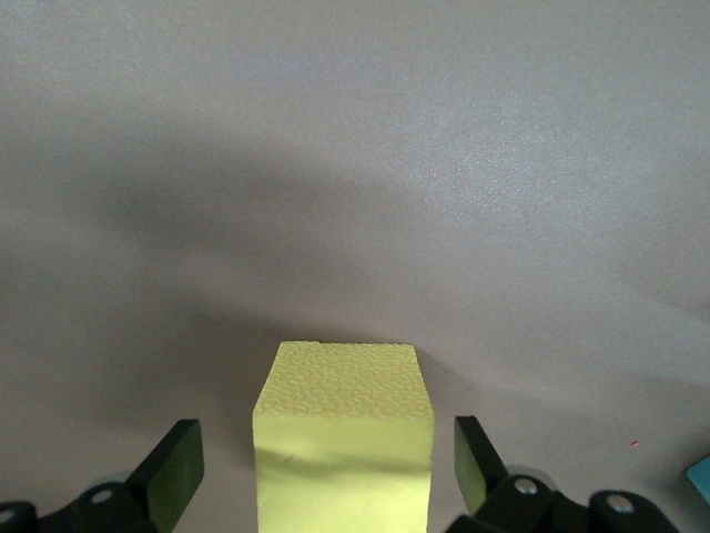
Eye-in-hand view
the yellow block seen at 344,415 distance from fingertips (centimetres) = 2.9
